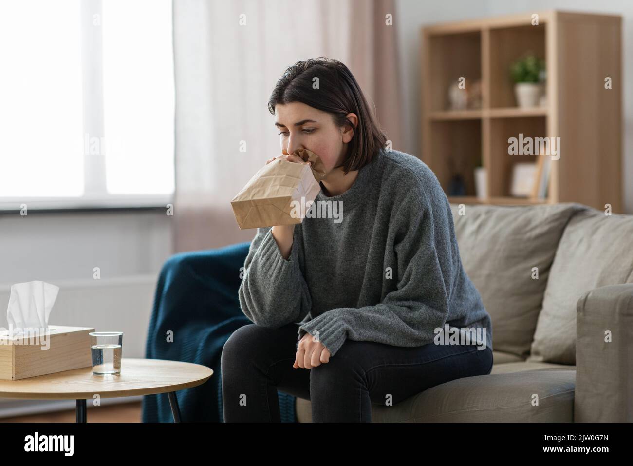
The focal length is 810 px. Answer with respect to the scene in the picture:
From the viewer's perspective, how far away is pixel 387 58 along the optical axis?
3.60 metres

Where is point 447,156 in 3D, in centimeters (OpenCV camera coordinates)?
(61, -36, 382)

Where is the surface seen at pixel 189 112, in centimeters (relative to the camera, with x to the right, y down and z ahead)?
(-50, -47, 318)

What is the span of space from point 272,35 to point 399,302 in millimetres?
1964

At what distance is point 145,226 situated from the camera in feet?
10.7

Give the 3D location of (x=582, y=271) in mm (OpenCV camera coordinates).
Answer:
(677, 99, 2070)

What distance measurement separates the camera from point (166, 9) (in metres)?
3.24

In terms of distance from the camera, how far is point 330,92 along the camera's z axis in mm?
1663

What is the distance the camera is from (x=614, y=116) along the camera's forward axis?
10.8 feet

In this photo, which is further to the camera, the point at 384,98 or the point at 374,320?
the point at 384,98

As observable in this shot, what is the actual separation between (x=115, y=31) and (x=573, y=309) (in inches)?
80.6

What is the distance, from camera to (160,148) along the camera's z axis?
10.7 ft

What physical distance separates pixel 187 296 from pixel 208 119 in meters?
1.08

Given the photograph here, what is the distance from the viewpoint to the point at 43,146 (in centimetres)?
304

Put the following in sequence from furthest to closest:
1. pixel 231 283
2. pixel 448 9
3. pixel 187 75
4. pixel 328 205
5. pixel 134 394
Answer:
pixel 448 9 → pixel 187 75 → pixel 231 283 → pixel 328 205 → pixel 134 394

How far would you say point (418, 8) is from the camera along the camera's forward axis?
390 cm

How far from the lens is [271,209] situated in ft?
5.03

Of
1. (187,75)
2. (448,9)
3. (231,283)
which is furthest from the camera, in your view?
(448,9)

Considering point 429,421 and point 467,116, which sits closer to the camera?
point 429,421

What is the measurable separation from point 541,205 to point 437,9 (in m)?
1.92

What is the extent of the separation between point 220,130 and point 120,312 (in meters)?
0.81

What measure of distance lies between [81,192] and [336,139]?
5.70 feet

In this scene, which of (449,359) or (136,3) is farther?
(136,3)
